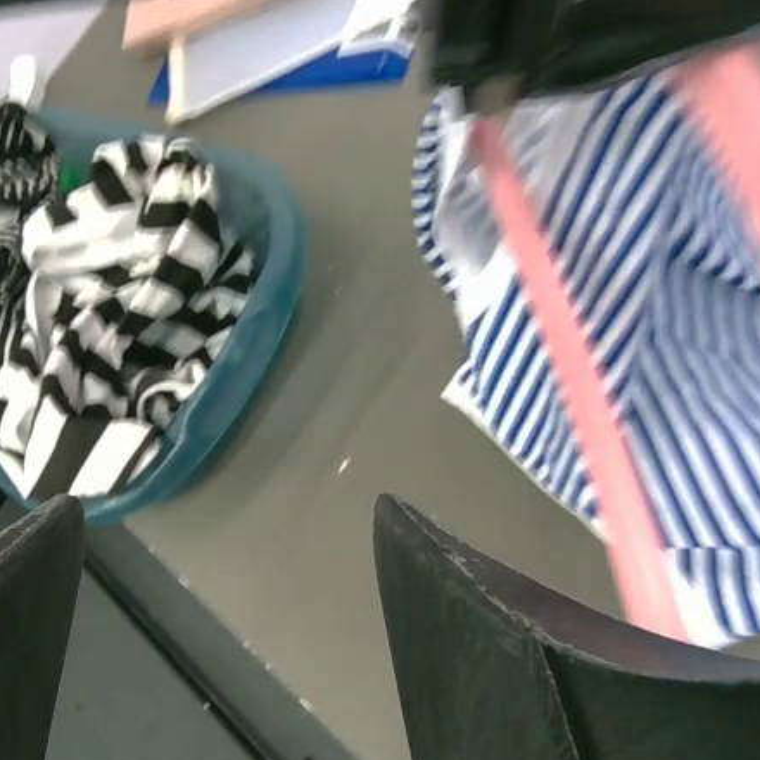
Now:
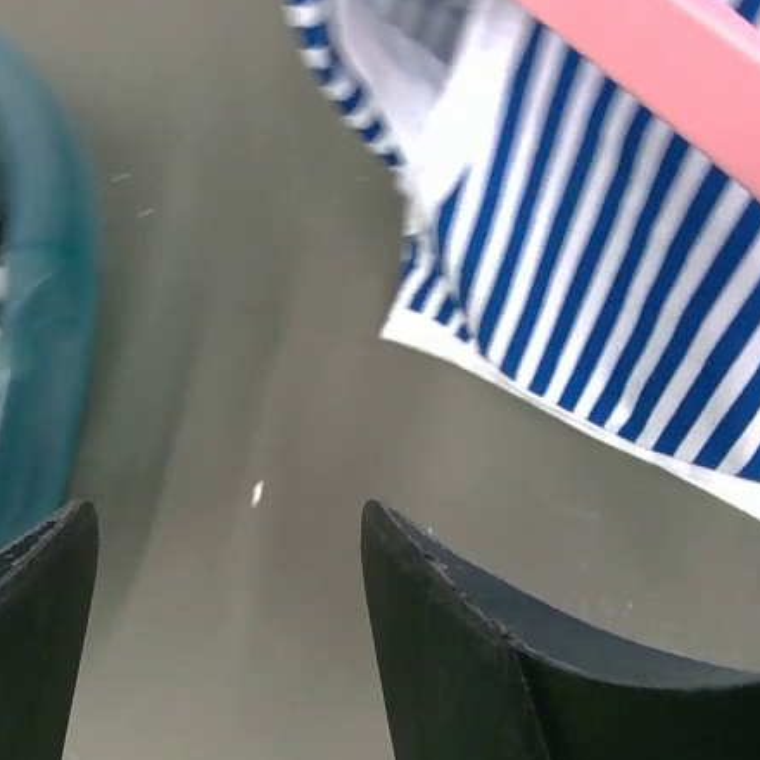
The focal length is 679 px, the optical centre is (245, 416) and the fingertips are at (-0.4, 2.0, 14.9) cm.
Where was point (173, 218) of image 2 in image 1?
[352, 295]
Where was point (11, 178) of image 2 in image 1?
[267, 250]
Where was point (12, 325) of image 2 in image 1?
[242, 324]
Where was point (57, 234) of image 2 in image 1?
[278, 285]
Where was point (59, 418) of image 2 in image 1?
[244, 388]
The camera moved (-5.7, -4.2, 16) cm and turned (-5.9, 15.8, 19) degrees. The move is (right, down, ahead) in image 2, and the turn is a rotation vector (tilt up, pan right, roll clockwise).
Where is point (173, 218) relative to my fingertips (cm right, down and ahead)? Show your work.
In image 1: (352, 295)
Lens distortion: small
Without the rotation = (352, 295) rotated by (5.9, -15.8, -19) degrees = (109, 224)
Disparity in x = 109 - 173 = -64 px
Pixels from centre = 109 - 245 = -136 px
Depth = (focal length * move right - pixels from centre * move ahead) / disparity = (679 * (-5.7) - (-136) * 16) / (-64) = (-3870.3 - (-2176)) / (-64) = -1694.3 / (-64) = 26.5 cm
Right of the camera = (x - centre x) * depth / focal length = (173 - 245) * 26.5 / 679 = -2.8 cm
Down from the camera = (y - centre y) * depth / focal length = (218 - 416) * 26.5 / 679 = -7.7 cm
From the fingertips = (right, down, depth) - fingertips = (-2.8, -7.7, 26.5) - (-0.4, 2.0, 14.9) = (-2.4, -9.7, 11.6) cm
Would closing now pinch that exact spot? no
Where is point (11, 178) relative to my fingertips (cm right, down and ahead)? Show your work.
In image 1: (267, 250)
Lens distortion: small, but the parallax is too slight for a reliable depth
Depth: about 19.4 cm
Right of the camera = (x - centre x) * depth / focal length = (11 - 245) * 19.4 / 679 = -6.7 cm
Down from the camera = (y - centre y) * depth / focal length = (178 - 416) * 19.4 / 679 = -6.8 cm
From the fingertips = (right, down, depth) - fingertips = (-6.7, -6.8, 19.4) - (-0.4, 2.0, 14.9) = (-6.3, -8.8, 4.5) cm
Would closing now pinch that exact spot? no
